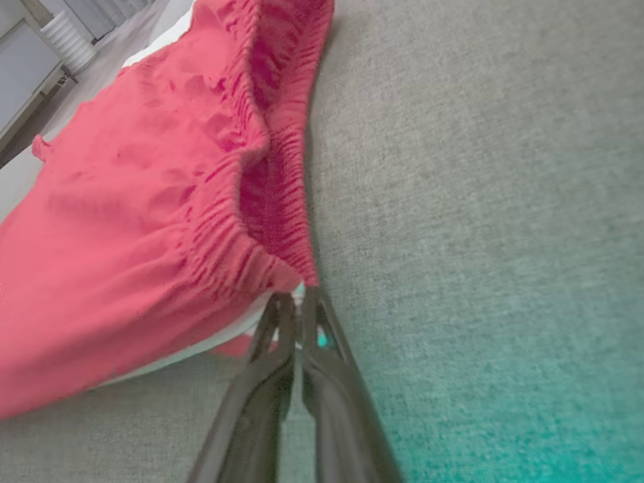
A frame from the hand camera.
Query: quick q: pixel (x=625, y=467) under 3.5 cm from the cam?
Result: no
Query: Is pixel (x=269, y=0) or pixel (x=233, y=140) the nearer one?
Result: pixel (x=233, y=140)
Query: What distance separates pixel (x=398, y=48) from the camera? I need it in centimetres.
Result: 17 cm
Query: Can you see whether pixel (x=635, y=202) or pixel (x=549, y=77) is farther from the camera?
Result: pixel (x=549, y=77)
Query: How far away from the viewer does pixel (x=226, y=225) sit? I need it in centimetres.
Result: 12 cm
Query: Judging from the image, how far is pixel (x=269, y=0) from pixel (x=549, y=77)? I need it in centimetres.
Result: 13 cm
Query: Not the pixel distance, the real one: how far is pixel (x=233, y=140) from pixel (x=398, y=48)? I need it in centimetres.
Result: 8 cm
